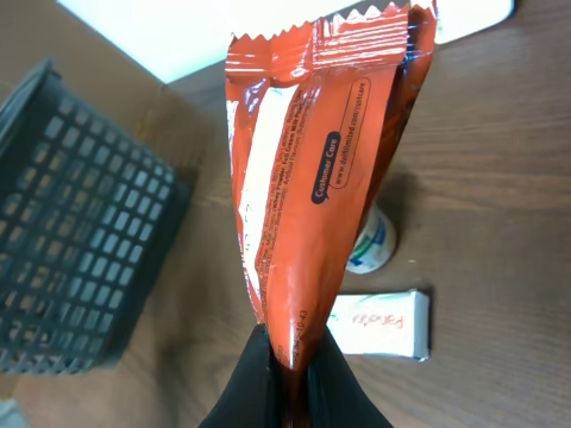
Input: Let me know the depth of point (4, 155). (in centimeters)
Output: 43.6 cm
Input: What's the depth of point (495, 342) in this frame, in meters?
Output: 0.277 m
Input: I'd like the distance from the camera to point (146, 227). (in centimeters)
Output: 59.1 cm
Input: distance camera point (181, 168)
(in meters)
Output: 0.713 m
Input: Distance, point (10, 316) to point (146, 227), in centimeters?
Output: 20.5 cm
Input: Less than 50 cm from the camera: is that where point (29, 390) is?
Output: nope
